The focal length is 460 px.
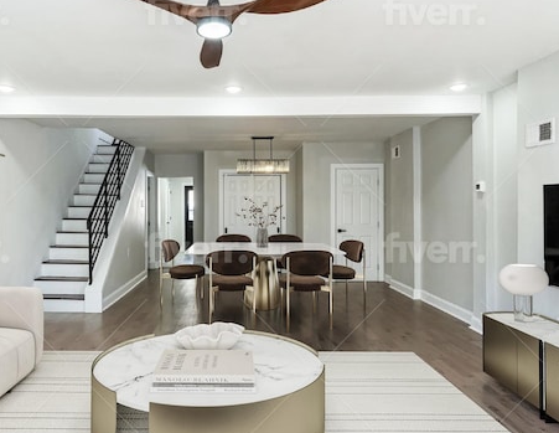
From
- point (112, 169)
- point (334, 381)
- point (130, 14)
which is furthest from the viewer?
point (112, 169)

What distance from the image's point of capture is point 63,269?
5.68m

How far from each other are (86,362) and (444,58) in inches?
145

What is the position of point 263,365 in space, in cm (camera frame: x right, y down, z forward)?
(-9, 79, 245)

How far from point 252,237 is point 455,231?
409cm

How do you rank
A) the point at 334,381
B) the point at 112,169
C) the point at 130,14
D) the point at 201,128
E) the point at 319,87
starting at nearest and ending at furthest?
the point at 130,14, the point at 334,381, the point at 319,87, the point at 201,128, the point at 112,169

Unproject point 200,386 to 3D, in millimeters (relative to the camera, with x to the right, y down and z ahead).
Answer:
(-366, 775, 2086)

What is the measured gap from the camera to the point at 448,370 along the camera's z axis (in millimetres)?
3688

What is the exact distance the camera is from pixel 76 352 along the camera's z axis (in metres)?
3.83

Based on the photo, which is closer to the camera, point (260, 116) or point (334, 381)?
point (334, 381)

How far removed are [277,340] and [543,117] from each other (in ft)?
8.56

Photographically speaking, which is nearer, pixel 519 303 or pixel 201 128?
pixel 519 303

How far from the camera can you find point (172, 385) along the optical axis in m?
2.08

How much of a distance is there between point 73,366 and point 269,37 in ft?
9.42

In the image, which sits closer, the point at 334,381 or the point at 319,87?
the point at 334,381

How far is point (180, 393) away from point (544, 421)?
2.18 metres

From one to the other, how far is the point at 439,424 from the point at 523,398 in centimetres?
67

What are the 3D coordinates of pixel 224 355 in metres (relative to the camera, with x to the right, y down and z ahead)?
(-0.29, 0.73, 2.41)

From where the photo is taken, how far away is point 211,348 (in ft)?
8.43

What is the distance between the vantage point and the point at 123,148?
25.5 feet

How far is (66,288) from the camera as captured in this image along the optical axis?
5.50m

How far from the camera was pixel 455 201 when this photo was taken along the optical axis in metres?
5.49

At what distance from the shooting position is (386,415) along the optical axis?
9.42 ft
